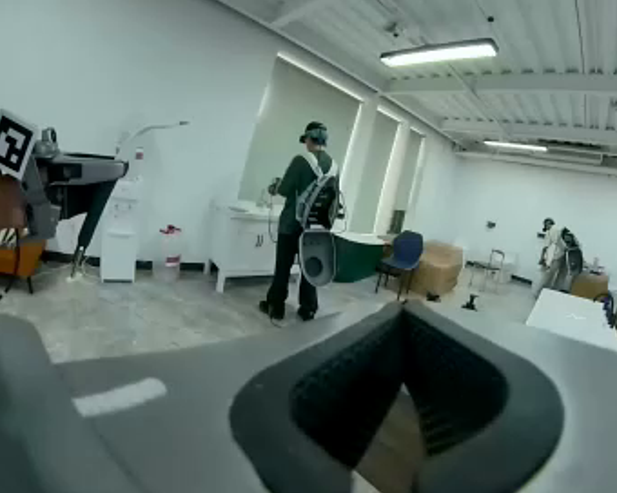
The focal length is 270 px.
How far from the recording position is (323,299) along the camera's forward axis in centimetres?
360.2

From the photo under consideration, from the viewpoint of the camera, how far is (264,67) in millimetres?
3026

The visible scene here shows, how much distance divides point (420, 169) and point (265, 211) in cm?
383.9

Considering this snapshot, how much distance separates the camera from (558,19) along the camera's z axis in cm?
105.4

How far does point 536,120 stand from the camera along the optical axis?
3.230 metres

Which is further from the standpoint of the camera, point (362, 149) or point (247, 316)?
point (362, 149)

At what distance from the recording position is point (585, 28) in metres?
0.962

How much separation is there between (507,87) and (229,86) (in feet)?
11.069

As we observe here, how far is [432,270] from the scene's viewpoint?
3.877m

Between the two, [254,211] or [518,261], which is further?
[518,261]

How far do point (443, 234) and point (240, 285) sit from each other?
5.227 metres

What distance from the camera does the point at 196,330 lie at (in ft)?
8.127

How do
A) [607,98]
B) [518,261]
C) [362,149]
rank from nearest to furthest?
[607,98]
[362,149]
[518,261]

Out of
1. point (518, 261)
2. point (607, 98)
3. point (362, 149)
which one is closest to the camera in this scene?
point (607, 98)

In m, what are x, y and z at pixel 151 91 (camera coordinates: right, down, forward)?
(-1.768, -1.478, 2.604)

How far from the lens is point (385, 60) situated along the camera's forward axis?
2.384m

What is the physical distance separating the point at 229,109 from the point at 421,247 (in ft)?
10.542

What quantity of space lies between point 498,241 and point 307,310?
4.945 m

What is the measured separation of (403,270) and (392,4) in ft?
10.975

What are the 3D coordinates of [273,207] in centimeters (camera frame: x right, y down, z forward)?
(-46.5, -49.1, 367.1)

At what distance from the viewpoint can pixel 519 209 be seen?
4.889 m

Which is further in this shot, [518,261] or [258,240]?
[518,261]

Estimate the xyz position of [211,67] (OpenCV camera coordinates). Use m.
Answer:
(-1.230, -1.905, 2.769)
